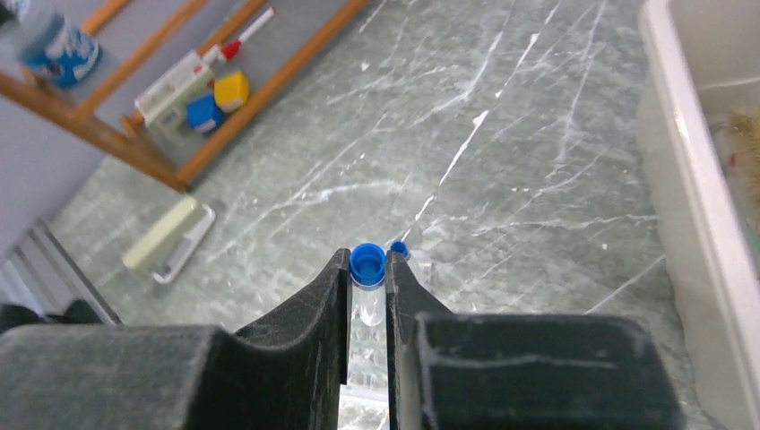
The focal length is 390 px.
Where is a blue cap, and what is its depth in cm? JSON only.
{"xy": [367, 254], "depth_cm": 13.9}
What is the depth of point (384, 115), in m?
0.463
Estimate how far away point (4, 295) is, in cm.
55.5
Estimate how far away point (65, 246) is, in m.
0.556
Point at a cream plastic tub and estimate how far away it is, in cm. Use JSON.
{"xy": [700, 33], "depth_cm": 26.9}
